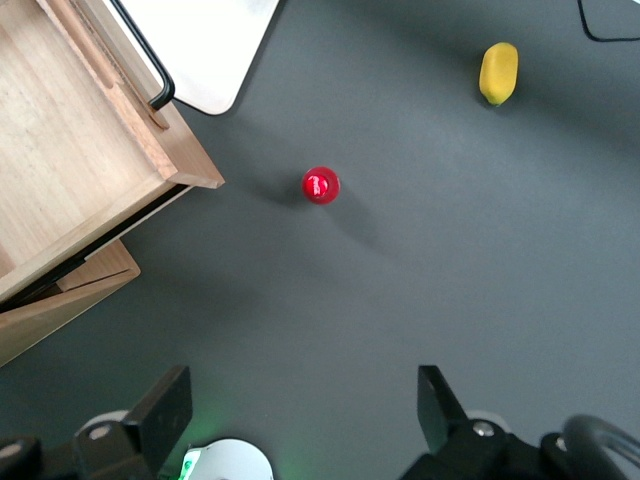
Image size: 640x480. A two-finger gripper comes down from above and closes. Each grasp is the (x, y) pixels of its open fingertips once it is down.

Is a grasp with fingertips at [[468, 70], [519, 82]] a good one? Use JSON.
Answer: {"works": true}

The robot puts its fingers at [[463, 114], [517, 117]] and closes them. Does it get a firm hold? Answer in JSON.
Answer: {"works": false, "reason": "misses"}

